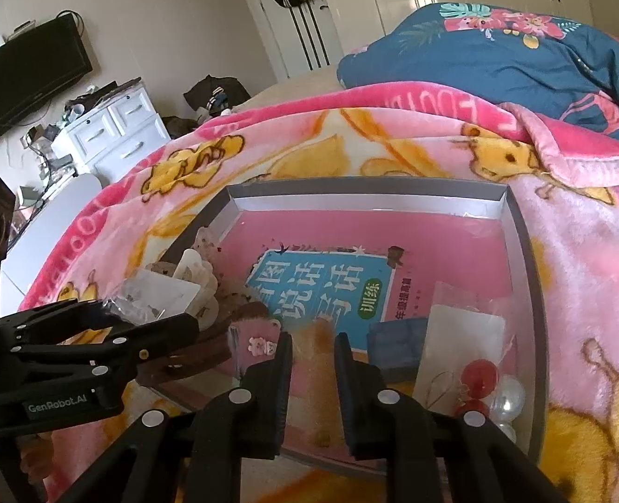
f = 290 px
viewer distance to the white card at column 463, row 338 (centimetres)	10.9
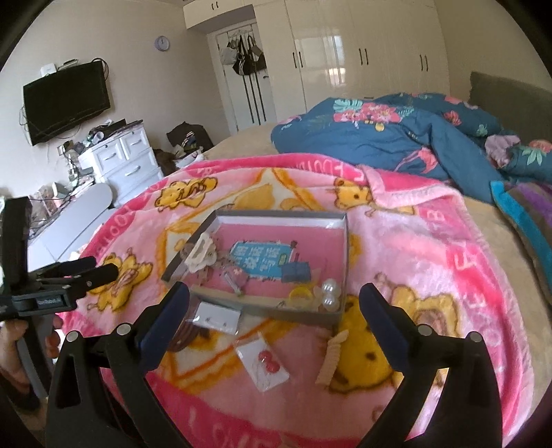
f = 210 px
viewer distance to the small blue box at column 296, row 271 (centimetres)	30.0
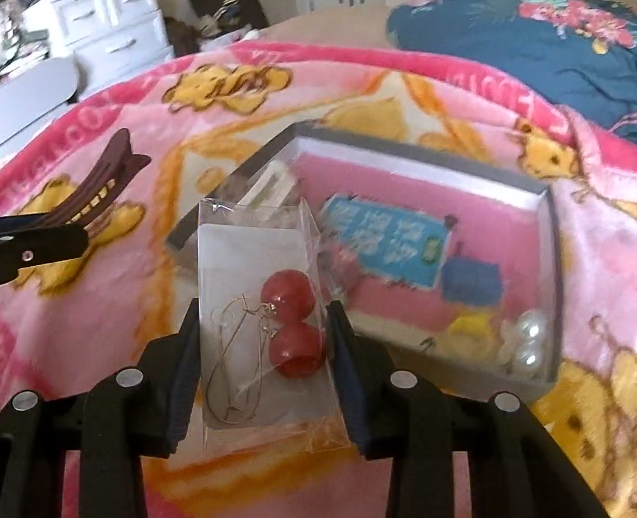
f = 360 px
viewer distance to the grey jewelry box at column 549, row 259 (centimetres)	27.0
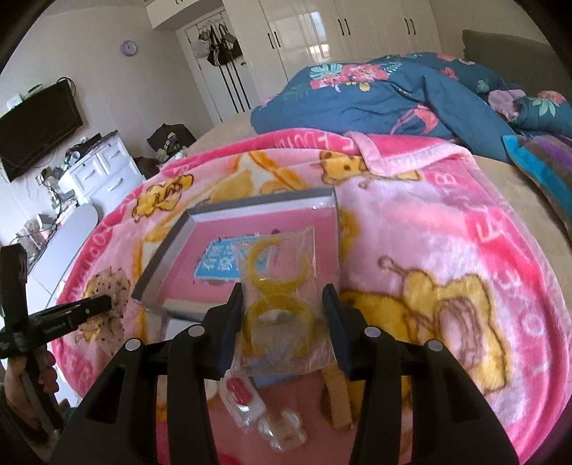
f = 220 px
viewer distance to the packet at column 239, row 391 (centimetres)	16.5
